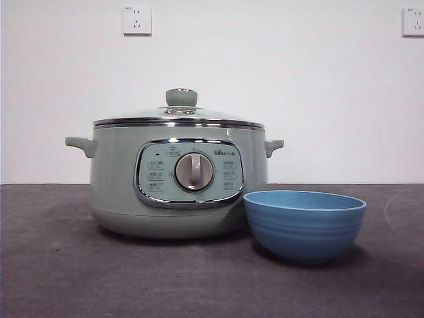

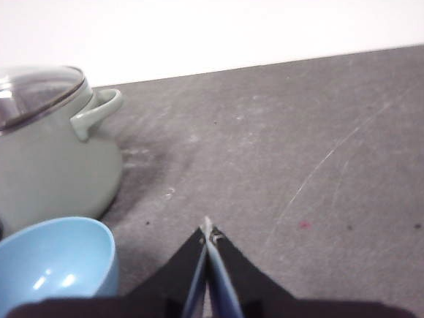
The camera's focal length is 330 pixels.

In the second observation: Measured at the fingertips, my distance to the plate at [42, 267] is 0.217 meters.
